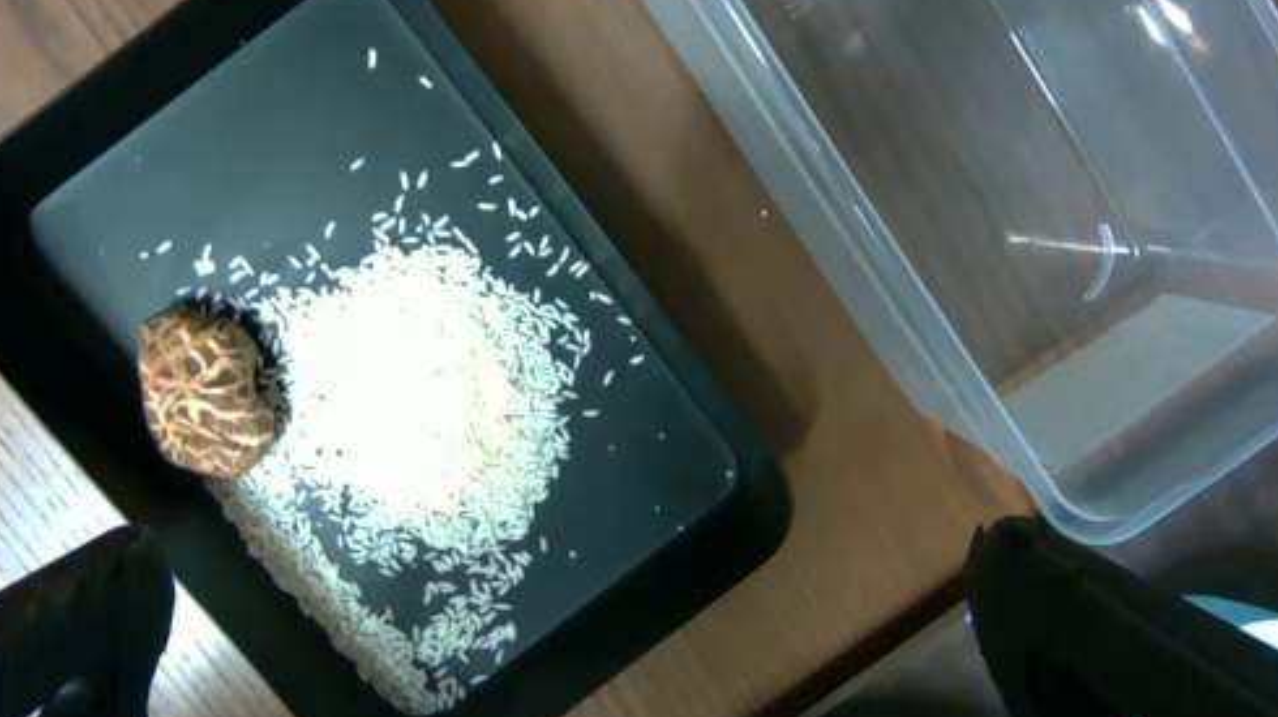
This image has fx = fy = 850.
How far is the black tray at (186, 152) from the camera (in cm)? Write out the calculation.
Physical size ≈ 28.5 cm
Edges: (112, 57), (594, 687)
Size in the image = √((594 − 112)² + (687 − 57)²) = 793 px
Distance from the camera = focal length × physical size / size in the image = 850 × 28.5 / 793 = 30.5 cm
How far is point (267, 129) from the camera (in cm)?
31.4
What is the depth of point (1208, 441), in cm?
25.5
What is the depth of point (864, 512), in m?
0.34
